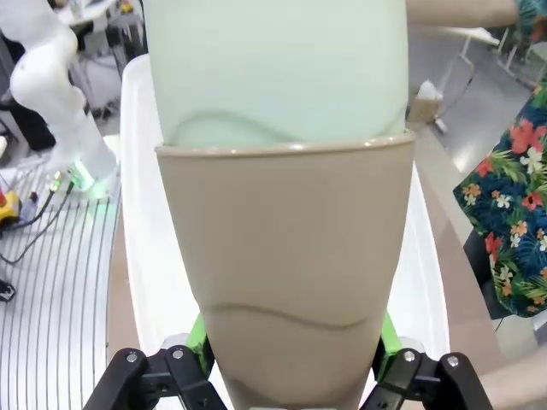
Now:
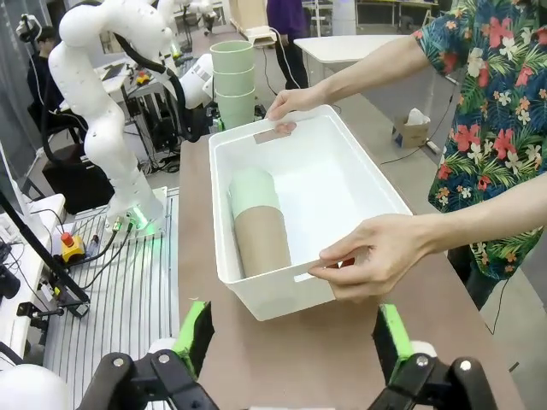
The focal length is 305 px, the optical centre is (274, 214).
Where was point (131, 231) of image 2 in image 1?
[71, 192]
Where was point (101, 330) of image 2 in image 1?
[28, 320]
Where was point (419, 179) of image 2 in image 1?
[422, 158]
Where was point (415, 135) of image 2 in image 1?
[424, 109]
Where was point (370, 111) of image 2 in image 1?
hidden
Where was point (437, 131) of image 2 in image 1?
[448, 110]
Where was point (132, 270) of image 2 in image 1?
[68, 243]
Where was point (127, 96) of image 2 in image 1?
[109, 25]
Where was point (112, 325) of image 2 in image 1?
[39, 317]
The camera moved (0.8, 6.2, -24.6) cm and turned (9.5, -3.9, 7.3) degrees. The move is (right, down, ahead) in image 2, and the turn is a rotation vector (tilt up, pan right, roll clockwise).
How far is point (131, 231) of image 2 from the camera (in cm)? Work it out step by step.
Same point in image 1: (71, 192)
Lens distortion: too large to triangulate
Depth by eye: about 96.3 cm
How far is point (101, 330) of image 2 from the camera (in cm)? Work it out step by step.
Same point in image 1: (28, 320)
Lens distortion: too large to triangulate
Depth by eye: about 72.1 cm
